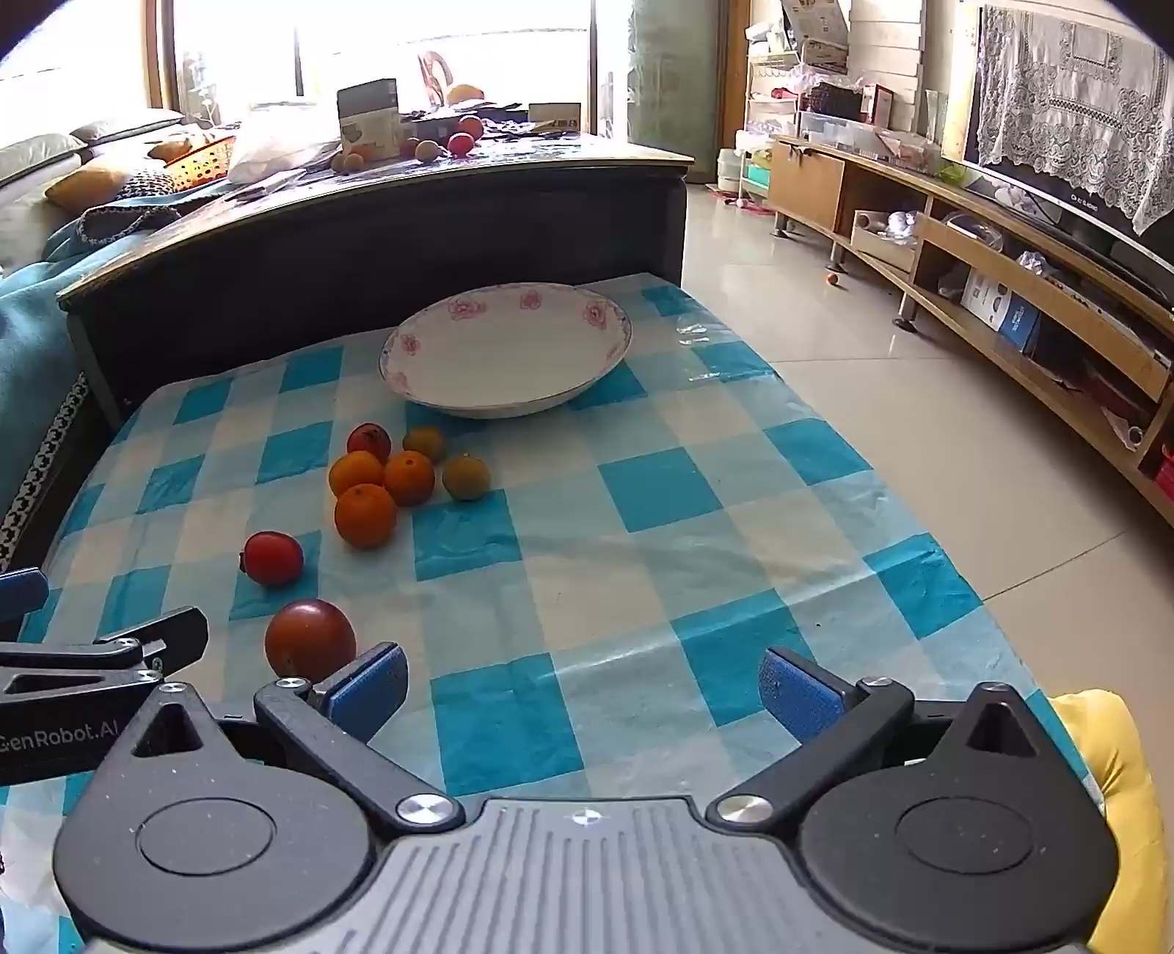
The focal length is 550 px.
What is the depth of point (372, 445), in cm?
31.0
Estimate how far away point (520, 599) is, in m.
0.255
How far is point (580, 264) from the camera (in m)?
0.468
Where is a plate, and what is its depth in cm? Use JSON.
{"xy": [507, 353], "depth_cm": 39.6}
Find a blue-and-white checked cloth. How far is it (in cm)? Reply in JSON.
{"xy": [661, 492], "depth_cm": 30.0}
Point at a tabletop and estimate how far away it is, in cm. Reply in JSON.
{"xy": [661, 558], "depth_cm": 26.7}
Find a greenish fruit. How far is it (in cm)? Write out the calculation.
Location: (467, 478)
Edges: (442, 478), (491, 478)
Size in the image = 491 − 442 = 49 px
Real size ≈ 2.8 cm
Distance = focal length × real size ÷ size in the image = 550 × 2.8 ÷ 49 = 31.4 cm
